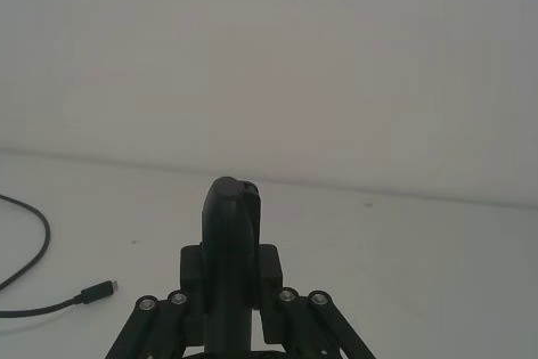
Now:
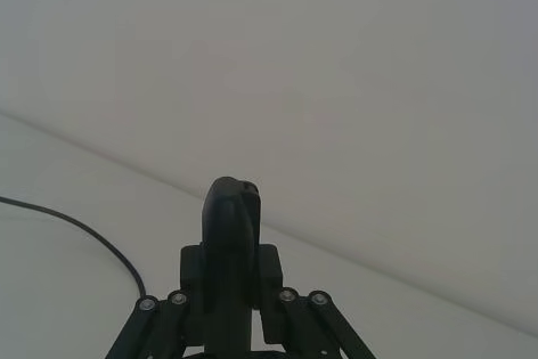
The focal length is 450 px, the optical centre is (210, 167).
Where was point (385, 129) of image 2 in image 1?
[190, 76]
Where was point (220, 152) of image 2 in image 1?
[81, 119]
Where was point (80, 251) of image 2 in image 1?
out of view
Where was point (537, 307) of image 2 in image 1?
[302, 168]
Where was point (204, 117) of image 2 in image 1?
[63, 95]
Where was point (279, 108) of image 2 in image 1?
[117, 76]
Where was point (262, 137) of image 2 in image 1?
[110, 100]
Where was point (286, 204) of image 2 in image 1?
[139, 146]
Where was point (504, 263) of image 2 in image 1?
[279, 146]
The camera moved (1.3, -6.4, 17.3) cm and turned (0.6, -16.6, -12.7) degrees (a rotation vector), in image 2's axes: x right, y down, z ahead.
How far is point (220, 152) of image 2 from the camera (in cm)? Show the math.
Same point in image 1: (81, 119)
Lens distortion: small
Without the rotation = (81, 119) rotated by (-0.6, 16.6, 12.7) degrees = (226, 113)
Shift in y = 113 - 152 = -39 px
Pixels from centre = 113 - 167 = -54 px
Depth = (focal length × move down - pixels from centre × move ahead) / shift = (450 × (-6.4) - (-54) × 17.3) / (-39) = (-2880 - (-934.2)) / (-39) = -1945.8 / (-39) = 49.9 cm
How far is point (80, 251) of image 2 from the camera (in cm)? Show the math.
Same point in image 1: out of view, so can't triangulate
Depth by eye ≈ 40.4 cm
